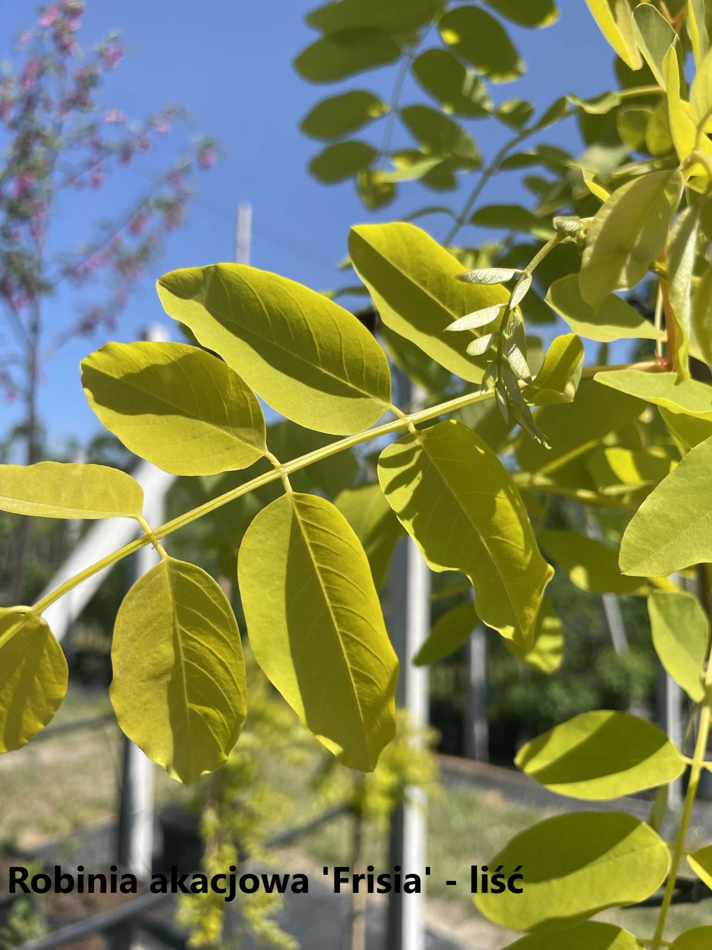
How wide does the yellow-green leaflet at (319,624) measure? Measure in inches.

0.9

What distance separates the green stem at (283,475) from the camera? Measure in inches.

7.1

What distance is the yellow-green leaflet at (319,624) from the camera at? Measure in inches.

6.9

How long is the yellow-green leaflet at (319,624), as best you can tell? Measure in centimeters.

4.7

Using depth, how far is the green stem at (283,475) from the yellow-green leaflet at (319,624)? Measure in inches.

1.0

